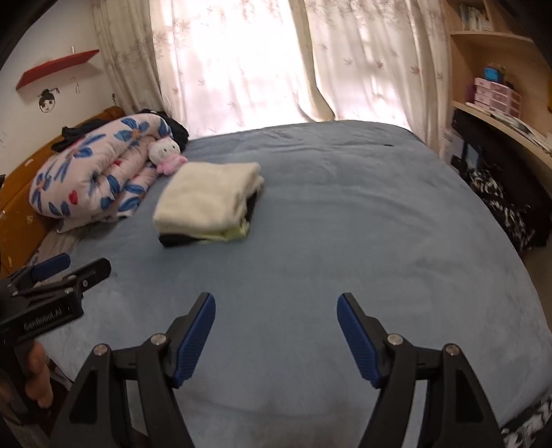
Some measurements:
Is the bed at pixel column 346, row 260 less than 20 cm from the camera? No
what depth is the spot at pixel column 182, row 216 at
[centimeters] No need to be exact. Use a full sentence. The camera is separated from the spot at pixel column 182, row 216 by 46 cm.
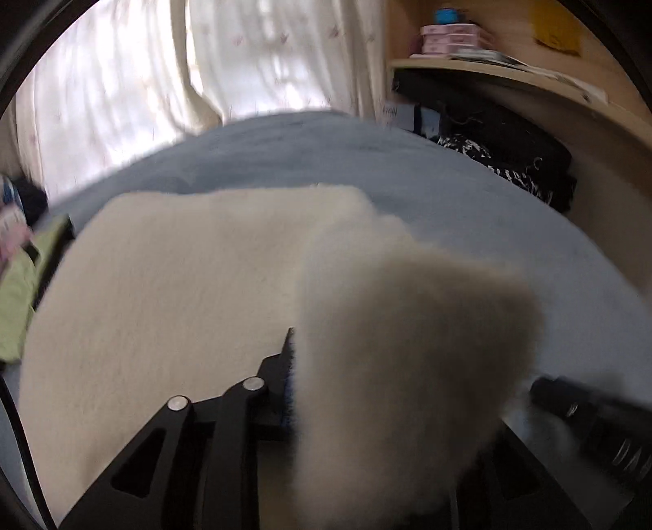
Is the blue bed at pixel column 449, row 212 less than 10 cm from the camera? No
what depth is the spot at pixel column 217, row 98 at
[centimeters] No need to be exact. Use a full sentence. The camera is separated from the spot at pixel column 217, row 98 by 77 cm.
